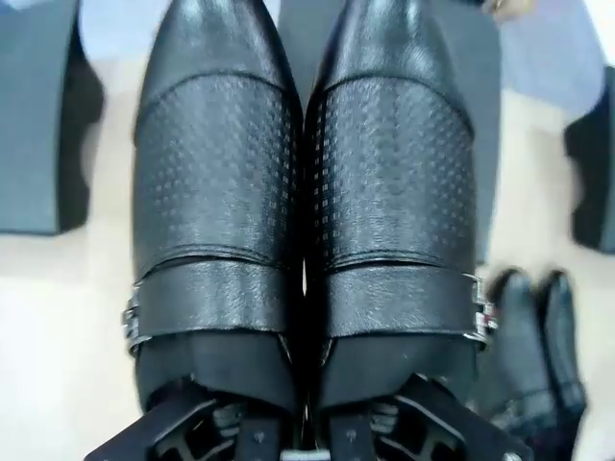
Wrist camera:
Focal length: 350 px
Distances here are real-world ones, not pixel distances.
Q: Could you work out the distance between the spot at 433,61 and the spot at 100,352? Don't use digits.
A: forty centimetres
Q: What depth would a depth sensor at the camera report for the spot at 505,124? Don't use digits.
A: thirty-nine centimetres
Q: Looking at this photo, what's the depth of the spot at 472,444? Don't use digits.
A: seven centimetres
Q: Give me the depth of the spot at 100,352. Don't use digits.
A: thirty-three centimetres
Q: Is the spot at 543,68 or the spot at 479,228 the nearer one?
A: the spot at 479,228
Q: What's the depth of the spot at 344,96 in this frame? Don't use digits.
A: twelve centimetres
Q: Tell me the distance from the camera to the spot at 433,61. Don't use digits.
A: twelve centimetres
